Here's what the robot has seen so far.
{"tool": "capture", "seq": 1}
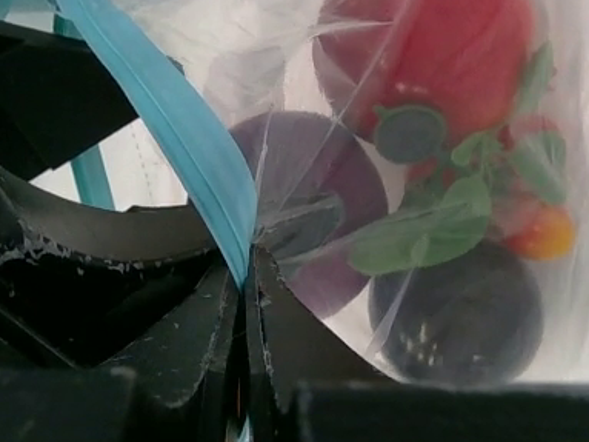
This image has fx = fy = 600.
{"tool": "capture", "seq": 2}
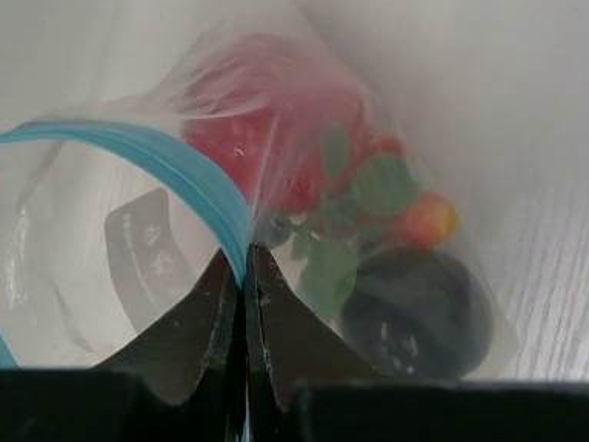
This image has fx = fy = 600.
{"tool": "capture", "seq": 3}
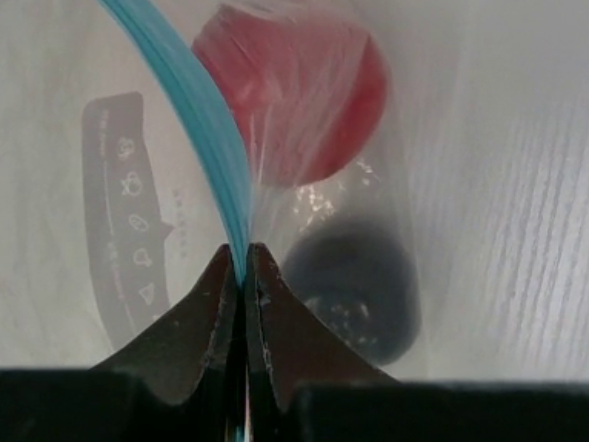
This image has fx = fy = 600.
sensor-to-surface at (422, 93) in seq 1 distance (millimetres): 231
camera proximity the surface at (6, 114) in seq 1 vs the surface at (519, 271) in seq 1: surface at (6, 114) in seq 1
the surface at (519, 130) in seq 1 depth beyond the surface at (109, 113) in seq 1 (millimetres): 31
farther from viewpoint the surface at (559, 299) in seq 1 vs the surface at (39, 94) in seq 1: surface at (559, 299) in seq 1
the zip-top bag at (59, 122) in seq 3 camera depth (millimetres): 306
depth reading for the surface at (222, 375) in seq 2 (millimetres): 76
